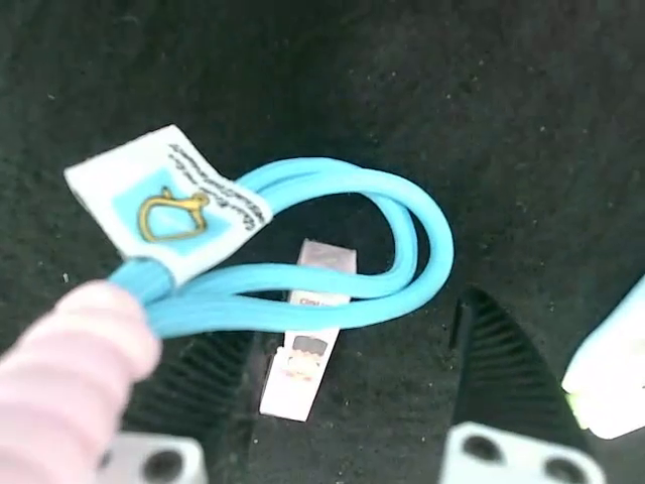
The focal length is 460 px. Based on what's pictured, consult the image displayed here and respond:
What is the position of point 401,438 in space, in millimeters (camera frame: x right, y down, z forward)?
(33, 79, 178)

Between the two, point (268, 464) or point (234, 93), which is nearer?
point (234, 93)

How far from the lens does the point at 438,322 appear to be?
14.7cm

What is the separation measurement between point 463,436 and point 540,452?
0.040 ft

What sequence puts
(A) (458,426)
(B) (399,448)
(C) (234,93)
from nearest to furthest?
(A) (458,426) < (C) (234,93) < (B) (399,448)

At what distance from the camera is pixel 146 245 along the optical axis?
3.14 inches

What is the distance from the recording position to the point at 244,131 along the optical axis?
0.12 m

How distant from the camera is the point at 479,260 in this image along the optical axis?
0.444 ft

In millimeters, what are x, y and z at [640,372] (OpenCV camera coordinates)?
(104, 44, 146)

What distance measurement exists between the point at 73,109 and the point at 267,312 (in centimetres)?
7.4

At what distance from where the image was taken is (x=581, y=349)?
0.486 ft

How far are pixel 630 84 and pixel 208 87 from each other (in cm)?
10.1

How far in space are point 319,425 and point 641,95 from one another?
145mm

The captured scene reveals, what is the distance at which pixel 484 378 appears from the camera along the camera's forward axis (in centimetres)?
9.2

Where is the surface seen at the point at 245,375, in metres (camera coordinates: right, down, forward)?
(-0.015, 0.030, 0.098)

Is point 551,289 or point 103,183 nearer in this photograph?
point 103,183

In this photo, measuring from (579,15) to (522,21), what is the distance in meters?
0.01

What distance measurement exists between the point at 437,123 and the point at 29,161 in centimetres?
10.8

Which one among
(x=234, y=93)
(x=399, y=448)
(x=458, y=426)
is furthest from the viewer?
(x=399, y=448)

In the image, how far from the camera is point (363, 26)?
10.4 cm

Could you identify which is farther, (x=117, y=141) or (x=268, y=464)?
(x=268, y=464)

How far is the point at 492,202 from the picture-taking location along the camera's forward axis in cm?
12.6

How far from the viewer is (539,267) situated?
0.14m
